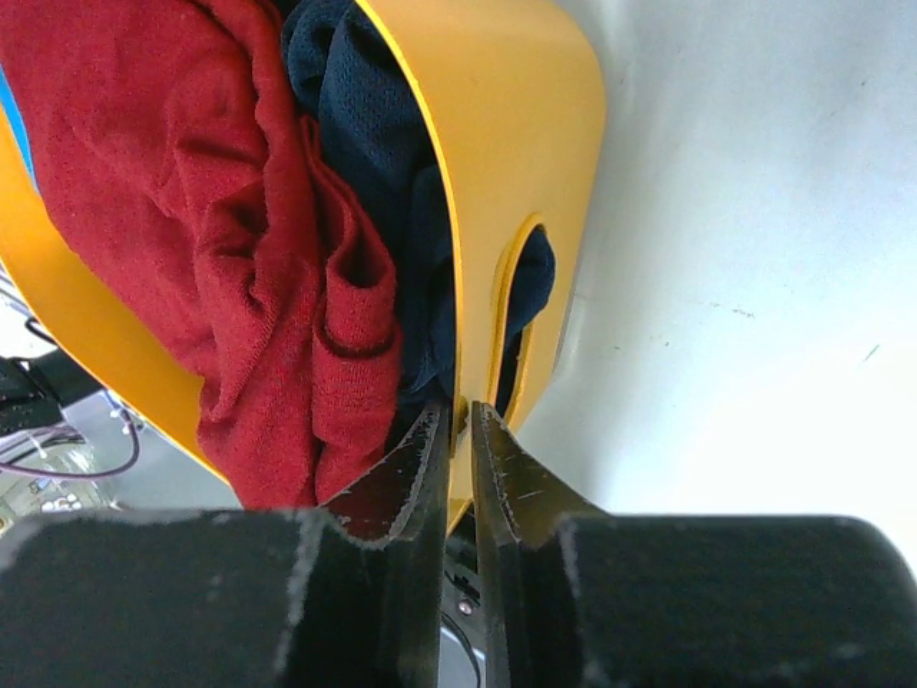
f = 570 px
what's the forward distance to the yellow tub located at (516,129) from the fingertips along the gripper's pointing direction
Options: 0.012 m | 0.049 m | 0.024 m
0.049 m
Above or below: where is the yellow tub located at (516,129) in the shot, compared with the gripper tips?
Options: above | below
above
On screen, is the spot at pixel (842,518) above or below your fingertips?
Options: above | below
below
